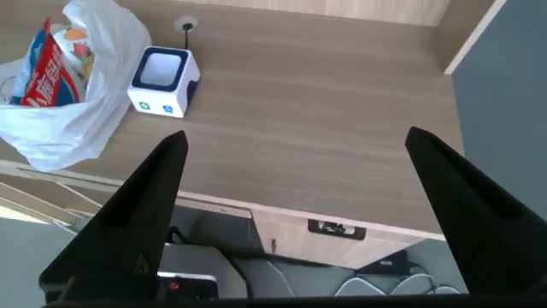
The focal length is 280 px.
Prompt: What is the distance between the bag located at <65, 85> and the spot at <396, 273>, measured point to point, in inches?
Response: Roughly 44.8 in

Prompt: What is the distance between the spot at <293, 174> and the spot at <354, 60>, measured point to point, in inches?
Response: Roughly 11.4 in

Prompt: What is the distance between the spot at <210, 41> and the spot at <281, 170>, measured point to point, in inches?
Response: Roughly 13.7 in

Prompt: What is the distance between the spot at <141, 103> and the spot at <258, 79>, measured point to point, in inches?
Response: Roughly 8.6 in

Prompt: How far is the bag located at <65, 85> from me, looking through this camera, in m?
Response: Roughly 0.487 m

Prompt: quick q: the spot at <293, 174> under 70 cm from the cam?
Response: Yes

